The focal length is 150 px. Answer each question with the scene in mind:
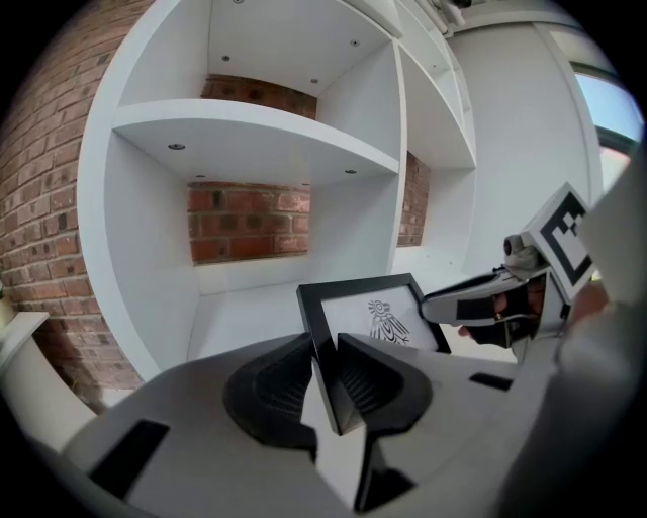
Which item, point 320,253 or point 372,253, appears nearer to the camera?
point 372,253

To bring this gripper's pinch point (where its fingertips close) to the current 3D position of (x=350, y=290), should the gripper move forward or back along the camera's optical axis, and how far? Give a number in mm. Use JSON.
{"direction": "forward", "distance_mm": 24}

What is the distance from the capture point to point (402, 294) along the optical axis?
0.492ft

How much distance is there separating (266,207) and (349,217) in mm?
249

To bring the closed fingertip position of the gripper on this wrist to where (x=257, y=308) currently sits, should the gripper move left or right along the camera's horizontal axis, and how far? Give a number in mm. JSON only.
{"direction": "left", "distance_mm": 129}

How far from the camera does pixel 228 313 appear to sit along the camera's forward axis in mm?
240

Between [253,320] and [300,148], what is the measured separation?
0.822 feet

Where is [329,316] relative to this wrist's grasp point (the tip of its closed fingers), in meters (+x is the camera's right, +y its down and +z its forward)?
(-0.003, -0.008, 0.008)

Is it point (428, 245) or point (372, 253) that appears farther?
point (428, 245)

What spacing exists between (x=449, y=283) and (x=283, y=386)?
24.37 inches

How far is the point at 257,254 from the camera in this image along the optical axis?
40.1 cm

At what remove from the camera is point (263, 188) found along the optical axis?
1.187ft

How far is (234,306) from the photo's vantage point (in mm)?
262

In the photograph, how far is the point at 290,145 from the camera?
0.109 meters

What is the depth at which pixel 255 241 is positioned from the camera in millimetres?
390

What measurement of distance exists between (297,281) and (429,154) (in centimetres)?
73.8

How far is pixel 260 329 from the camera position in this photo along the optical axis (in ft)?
0.709

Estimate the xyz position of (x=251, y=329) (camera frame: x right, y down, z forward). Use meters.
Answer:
(-0.110, 0.109, 0.213)

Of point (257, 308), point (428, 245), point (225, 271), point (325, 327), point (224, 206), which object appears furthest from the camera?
point (428, 245)

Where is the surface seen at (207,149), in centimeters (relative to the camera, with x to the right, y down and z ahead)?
(-10.1, -9.8, 9.9)

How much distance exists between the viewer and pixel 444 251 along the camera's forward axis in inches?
25.90

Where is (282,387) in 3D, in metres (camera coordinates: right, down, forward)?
(-0.021, 0.068, 0.065)

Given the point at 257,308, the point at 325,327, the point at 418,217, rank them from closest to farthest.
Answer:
the point at 325,327
the point at 257,308
the point at 418,217

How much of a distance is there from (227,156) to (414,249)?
32.11 inches

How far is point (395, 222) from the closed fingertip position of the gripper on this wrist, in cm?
14.2

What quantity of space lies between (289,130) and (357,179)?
5.82 inches

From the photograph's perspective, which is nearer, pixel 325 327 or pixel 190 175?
pixel 325 327
